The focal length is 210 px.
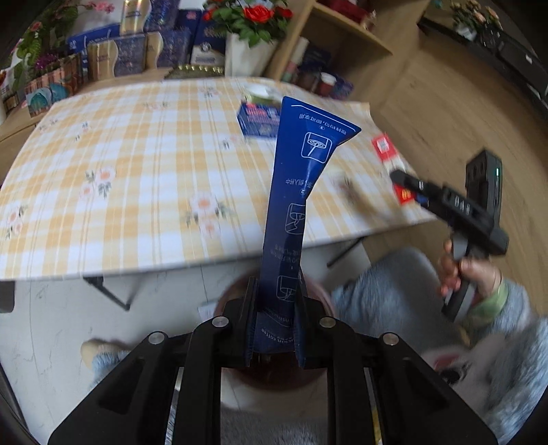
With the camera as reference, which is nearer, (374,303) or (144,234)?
(144,234)

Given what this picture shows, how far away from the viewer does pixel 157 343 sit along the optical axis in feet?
0.197

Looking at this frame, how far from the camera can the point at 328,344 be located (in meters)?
0.070

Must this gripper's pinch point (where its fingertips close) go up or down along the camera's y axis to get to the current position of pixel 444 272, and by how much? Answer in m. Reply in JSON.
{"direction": "down", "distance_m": 0.023}

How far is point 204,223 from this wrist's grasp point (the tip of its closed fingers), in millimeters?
161

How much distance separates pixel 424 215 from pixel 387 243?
0.443m

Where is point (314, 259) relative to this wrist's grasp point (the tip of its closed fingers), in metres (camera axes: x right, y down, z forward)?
(0.183, 0.104, 0.765)

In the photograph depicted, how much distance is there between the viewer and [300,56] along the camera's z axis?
0.560 metres

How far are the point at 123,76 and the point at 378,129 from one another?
3.438 ft

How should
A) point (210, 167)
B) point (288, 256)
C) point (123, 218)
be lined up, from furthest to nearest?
point (210, 167)
point (123, 218)
point (288, 256)

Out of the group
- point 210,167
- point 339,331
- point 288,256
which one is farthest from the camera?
point 210,167

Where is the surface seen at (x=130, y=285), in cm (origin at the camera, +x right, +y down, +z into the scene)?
(-48.9, 20.0, 58.8)

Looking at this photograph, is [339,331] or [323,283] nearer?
[339,331]

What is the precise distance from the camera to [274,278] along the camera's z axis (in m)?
0.107

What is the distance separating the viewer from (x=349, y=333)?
0.070 metres

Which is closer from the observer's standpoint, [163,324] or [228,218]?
[228,218]

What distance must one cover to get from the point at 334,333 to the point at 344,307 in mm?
453

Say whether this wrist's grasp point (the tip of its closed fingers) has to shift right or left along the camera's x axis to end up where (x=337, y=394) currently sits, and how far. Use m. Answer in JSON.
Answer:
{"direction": "right", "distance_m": 0.018}

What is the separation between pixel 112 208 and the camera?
0.222m

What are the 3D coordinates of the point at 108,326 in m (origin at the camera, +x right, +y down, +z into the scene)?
(-0.544, 0.329, 0.482)

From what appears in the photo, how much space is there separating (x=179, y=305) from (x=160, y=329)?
111 millimetres

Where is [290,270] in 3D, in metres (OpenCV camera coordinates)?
(0.009, 0.022, 0.104)

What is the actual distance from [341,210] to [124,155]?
0.391 metres

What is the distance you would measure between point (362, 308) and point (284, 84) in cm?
72.9

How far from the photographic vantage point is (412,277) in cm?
34.4

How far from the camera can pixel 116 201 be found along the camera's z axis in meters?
0.230

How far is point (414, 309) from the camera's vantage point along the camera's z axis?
11.94 inches
